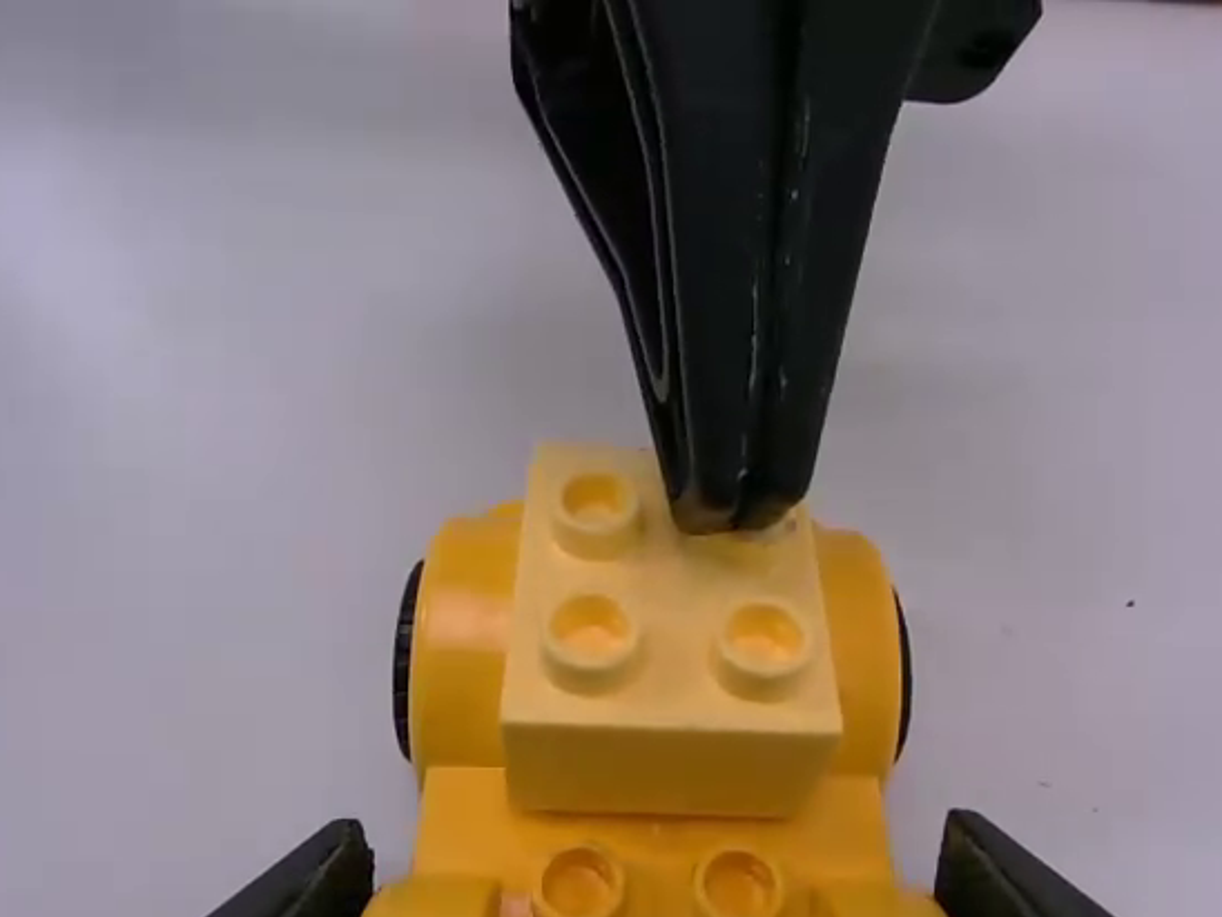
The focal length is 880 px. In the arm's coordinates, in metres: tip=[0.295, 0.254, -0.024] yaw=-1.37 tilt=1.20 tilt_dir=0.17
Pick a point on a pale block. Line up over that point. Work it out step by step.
Pale block: pixel (670, 753)
Spot straight below the gripper: (658, 866)
Offset right in the image ≈ 0.000 m
Offset up in the image ≈ 0.004 m
Image right, in the arm's axes = (cos(yaw), sin(yaw)) = (cos(-1.37), sin(-1.37)) = (0.199, -0.980)
Image up, in the arm's axes = (-sin(yaw), cos(yaw)) = (0.980, 0.199)
Move = offset right × image right + offset up × image up = 0.000 × (0.199, -0.980) + 0.004 × (0.980, 0.199) = (0.004, 0.001) m
Target = tip + move = (0.295, 0.254) + (0.004, 0.001) = (0.299, 0.255) m
Distance to move = √(0.004² + 0.001²) = 0.004 m
Already lined up (within 0.02 m)? 0.004 < 0.02, so yes
